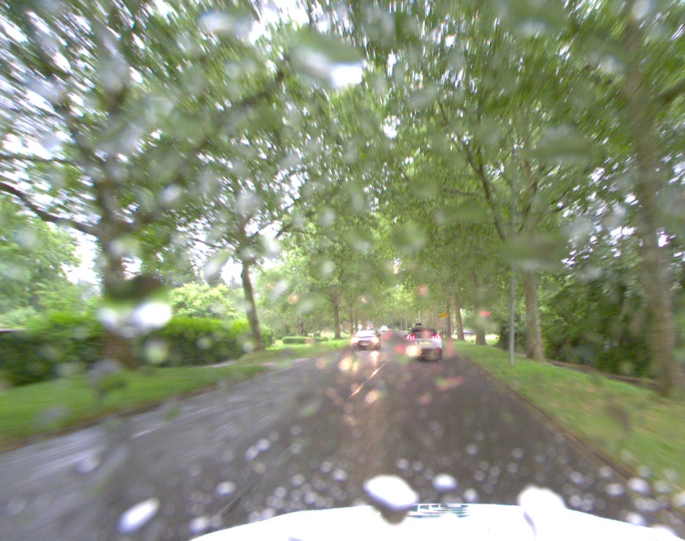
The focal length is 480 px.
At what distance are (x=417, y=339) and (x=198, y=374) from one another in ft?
32.5

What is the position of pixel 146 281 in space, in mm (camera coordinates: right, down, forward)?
(-9982, 699, 27259)

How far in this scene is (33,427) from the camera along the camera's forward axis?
7.61 m

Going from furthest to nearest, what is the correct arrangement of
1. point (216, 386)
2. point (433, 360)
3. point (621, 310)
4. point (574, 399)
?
point (621, 310) > point (433, 360) > point (216, 386) > point (574, 399)

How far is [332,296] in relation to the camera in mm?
60533

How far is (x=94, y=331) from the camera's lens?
24.8 meters

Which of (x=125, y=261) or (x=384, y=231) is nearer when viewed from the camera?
(x=125, y=261)

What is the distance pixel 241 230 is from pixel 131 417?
2047 cm

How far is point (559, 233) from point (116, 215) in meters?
17.1

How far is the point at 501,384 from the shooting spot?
11.7 m

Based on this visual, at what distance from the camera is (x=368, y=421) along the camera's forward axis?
295 inches

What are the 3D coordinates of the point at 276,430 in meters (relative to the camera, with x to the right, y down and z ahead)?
(-0.95, 2.37, 7.18)

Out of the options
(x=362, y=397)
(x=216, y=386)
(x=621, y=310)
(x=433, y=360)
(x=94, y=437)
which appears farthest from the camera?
(x=621, y=310)

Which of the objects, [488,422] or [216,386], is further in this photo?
[216,386]

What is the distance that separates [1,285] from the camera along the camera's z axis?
51433 mm

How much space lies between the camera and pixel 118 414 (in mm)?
9128

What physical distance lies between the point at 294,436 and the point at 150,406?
180 inches

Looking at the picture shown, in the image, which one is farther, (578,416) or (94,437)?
(94,437)

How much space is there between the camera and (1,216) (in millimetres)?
21131

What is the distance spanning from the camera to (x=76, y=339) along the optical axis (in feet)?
80.7

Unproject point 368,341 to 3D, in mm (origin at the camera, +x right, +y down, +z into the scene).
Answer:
(1965, 4971, 33216)

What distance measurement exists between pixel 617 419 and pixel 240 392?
8.51 m

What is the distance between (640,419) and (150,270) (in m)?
25.0
